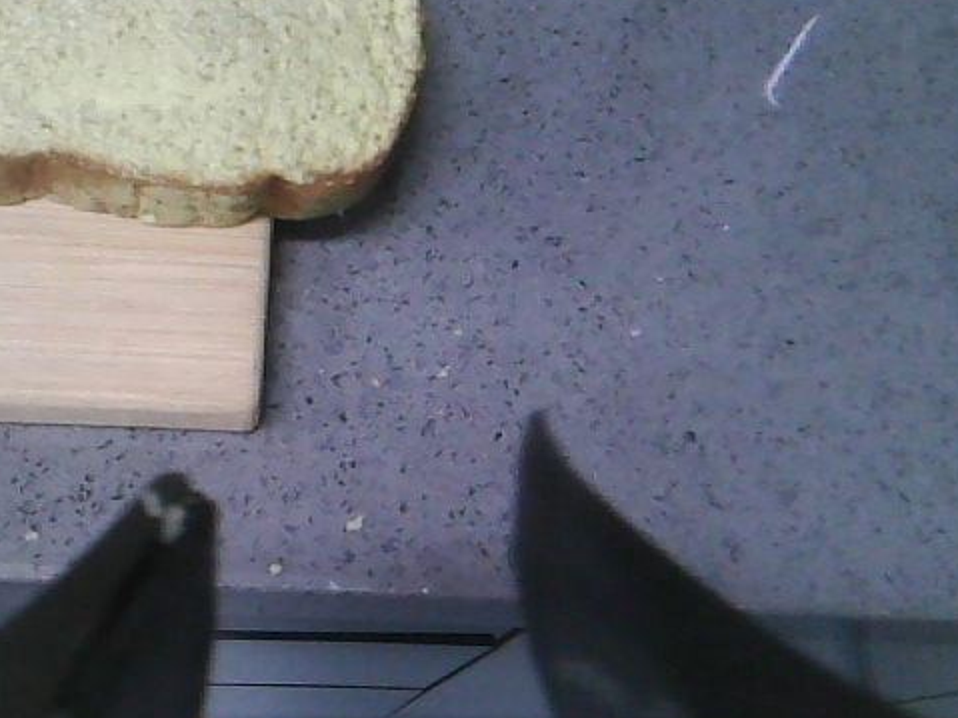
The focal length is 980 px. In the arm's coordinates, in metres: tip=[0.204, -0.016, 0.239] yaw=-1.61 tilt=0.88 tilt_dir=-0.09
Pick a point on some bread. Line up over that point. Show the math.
Bread: at (171, 53)
Going straight down, the gripper lands at: (331, 689)
Offset right in the picture ≈ -0.045 m
Offset up in the picture ≈ 0.160 m
Picture right, in the arm's axes = (cos(yaw), sin(yaw)) = (cos(-1.61), sin(-1.61)) = (-0.039, -0.999)
Picture up, in the arm's axes = (-sin(yaw), cos(yaw)) = (0.999, -0.039)
Move = offset right * picture right + offset up * picture up = -0.045 * (-0.039, -0.999) + 0.160 * (0.999, -0.039) = (0.162, 0.039) m
Goal = tip + move = (0.204, -0.016) + (0.162, 0.039) = (0.366, 0.023) m
Distance to move = sqrt(0.162^2 + 0.039^2) = 0.167 m
Lined up before the move (within 0.02 m)? 0.167 >= 0.02, so no
